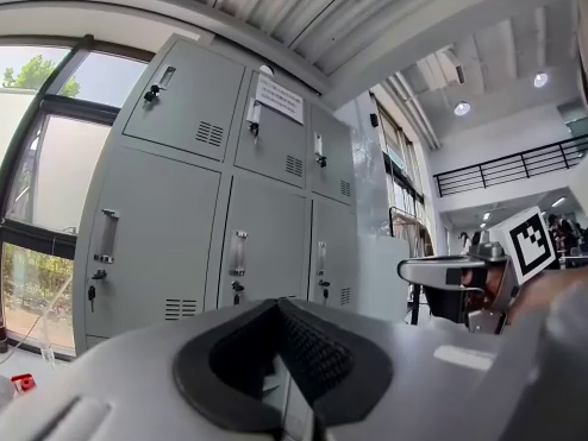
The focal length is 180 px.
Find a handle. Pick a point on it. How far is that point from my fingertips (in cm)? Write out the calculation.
Where the fingertips would meet: pixel (291, 296), depth ≈ 11.0 cm
Handle: pixel (239, 235), depth ≈ 44.2 cm
Ahead = object depth - fingertip depth = 44.2 - 11.0 = 33.2 cm
Right of the fingertips ≈ -10.6 cm
Down from the fingertips ≈ 0.0 cm
Straight-line distance = √(ahead² + right² + down²) = √(33.2² + (-10.6)² + 0.0²) = 34.9 cm
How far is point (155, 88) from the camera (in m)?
0.344
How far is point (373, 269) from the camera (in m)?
0.725
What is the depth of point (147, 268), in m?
0.321
